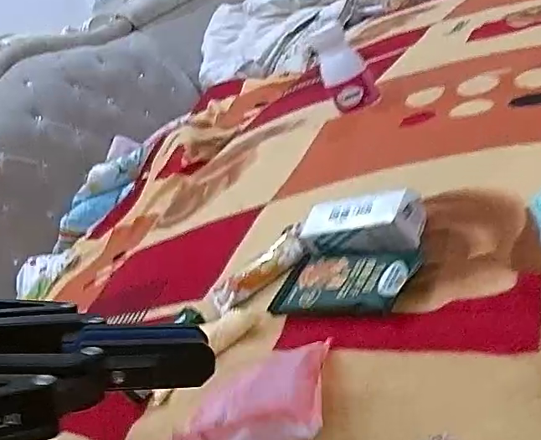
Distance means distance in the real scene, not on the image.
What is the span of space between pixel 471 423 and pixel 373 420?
47 mm

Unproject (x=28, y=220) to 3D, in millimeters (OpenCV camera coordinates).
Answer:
(-663, -47, 1316)

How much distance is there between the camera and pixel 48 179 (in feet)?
4.48

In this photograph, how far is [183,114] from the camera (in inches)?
67.87

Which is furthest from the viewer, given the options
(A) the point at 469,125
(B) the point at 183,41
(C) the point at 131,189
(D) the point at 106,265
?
(B) the point at 183,41

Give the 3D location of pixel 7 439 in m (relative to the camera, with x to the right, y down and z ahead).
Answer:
(-0.078, 0.052, 0.125)

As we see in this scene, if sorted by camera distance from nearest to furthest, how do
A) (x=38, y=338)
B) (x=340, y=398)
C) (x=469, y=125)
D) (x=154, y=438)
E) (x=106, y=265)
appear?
1. (x=38, y=338)
2. (x=340, y=398)
3. (x=154, y=438)
4. (x=469, y=125)
5. (x=106, y=265)

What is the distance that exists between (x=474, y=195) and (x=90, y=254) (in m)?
0.92

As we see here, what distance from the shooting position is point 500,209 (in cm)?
28.4

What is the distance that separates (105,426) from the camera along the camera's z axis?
0.35 meters

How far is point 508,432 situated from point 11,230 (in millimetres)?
1375

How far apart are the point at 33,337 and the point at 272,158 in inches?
16.18

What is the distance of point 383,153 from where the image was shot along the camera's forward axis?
0.43 m

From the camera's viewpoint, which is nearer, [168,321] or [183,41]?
[168,321]

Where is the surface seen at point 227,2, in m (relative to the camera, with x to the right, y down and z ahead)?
(-0.239, -0.928, 2.078)

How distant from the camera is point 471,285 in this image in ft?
0.80

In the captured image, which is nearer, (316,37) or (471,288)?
(471,288)

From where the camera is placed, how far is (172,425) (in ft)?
0.99

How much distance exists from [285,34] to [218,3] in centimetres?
53.1

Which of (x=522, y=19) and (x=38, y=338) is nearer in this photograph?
(x=38, y=338)

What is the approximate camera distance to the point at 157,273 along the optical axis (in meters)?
0.52

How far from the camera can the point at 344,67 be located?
0.55m

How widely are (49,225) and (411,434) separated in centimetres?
134.0
